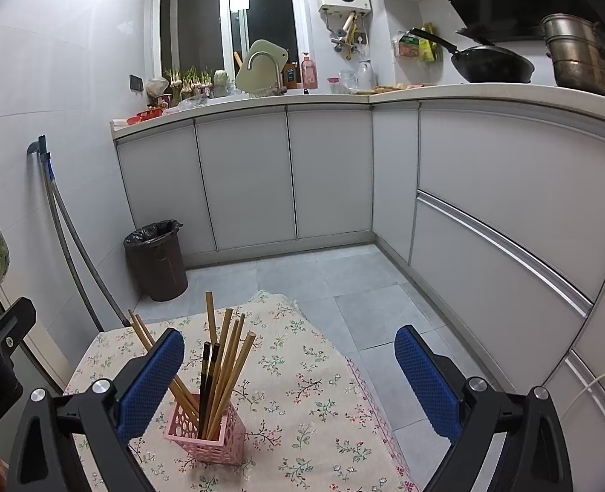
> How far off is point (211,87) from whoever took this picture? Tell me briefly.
It's roughly 139.3 cm from the lens.
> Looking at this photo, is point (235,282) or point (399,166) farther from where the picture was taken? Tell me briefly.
Probably point (235,282).
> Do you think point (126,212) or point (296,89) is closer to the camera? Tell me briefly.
Point (126,212).
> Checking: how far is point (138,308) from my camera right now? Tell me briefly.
Maybe 99.5 cm.
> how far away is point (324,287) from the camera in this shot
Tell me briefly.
Around 109.0 cm.
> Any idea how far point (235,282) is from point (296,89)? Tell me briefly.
I'd say 121.8 cm.
